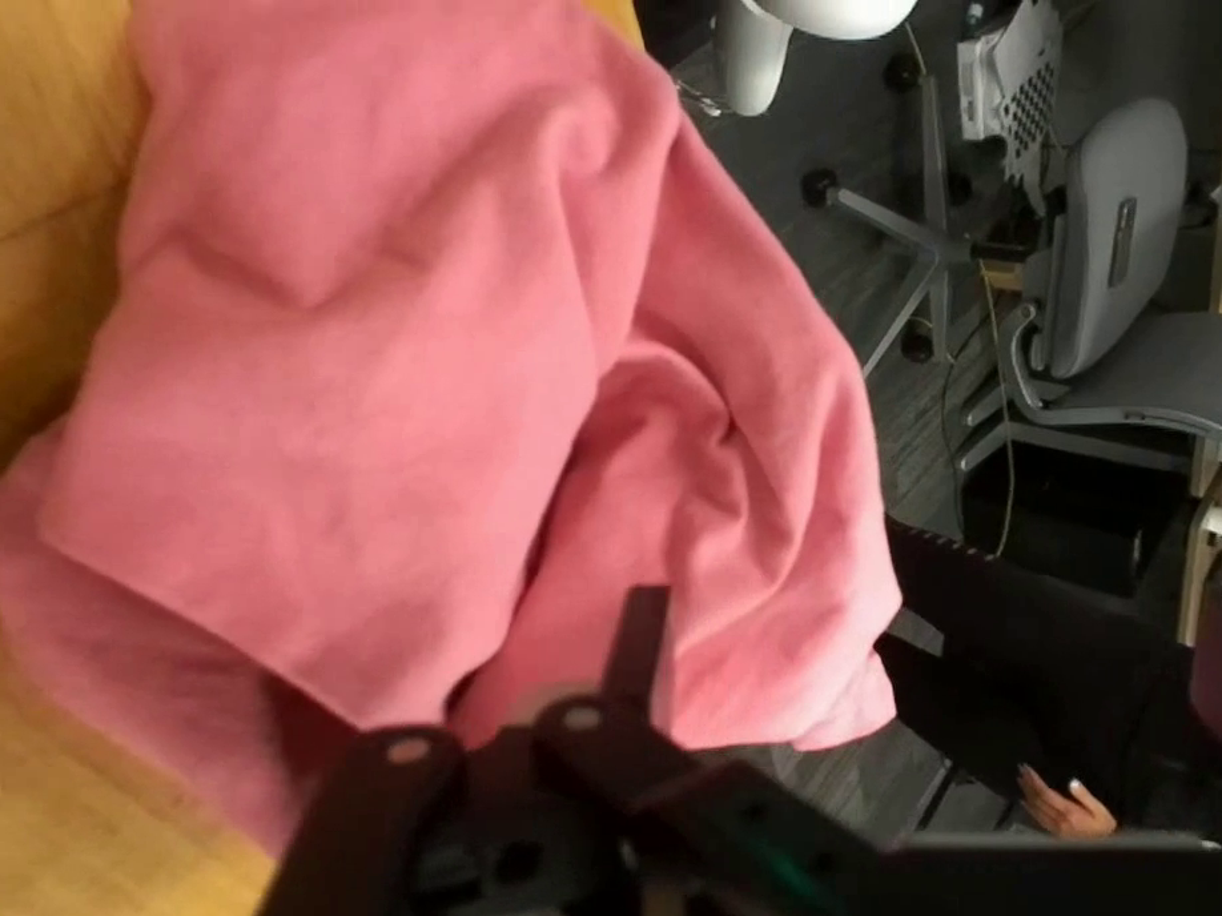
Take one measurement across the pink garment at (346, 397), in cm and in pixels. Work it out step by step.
Real size: about 16.7 cm
Endpoints: (21, 457), (821, 311)
Apparent size = sqrt((821 - 21)^2 + (457 - 311)^2) = 813 px
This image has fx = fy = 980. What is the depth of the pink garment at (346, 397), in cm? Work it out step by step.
Distance = focal length * real size / apparent size = 980 * 16.7 / 813 = 20.1 cm
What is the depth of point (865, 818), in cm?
293.0
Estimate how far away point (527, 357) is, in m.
0.194
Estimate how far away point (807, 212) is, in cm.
190.9
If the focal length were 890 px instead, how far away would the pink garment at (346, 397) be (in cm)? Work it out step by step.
Distance = focal length * real size / apparent size = 890 * 16.7 / 813 = 18.3 cm
